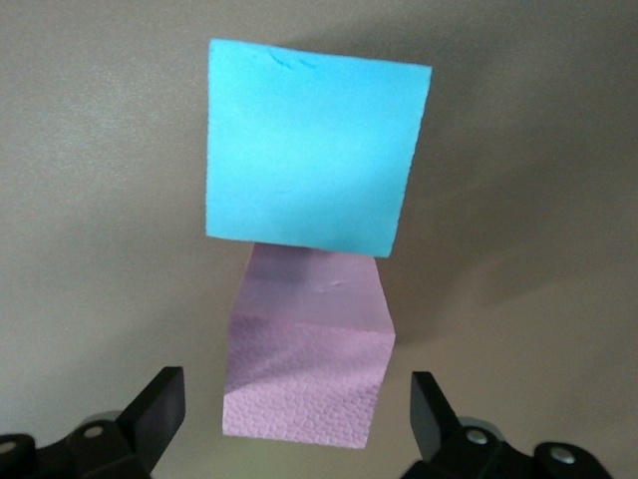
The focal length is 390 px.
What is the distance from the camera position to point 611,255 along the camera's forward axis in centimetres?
18.9

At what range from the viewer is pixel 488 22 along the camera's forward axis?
0.150 m

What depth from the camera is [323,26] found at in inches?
5.96

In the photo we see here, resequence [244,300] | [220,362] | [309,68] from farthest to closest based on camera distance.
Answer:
[220,362]
[244,300]
[309,68]

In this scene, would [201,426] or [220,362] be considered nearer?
[220,362]

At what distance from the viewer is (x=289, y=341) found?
0.136 m

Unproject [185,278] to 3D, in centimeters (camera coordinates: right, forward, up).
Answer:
(-7.0, 19.9, -1.8)

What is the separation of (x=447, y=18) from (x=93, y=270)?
20.1cm

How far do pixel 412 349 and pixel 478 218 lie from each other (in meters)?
0.082

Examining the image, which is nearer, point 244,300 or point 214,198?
point 214,198

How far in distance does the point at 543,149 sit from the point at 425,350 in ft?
0.388

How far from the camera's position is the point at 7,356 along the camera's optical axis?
0.221 metres

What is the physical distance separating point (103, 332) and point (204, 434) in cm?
9.1

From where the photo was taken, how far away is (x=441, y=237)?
0.187 meters

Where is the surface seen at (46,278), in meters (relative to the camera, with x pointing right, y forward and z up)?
(-0.144, 0.200, -0.018)

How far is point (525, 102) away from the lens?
16.1 cm

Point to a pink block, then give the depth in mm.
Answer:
(308, 360), 138 mm

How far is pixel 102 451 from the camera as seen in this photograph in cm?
9.5
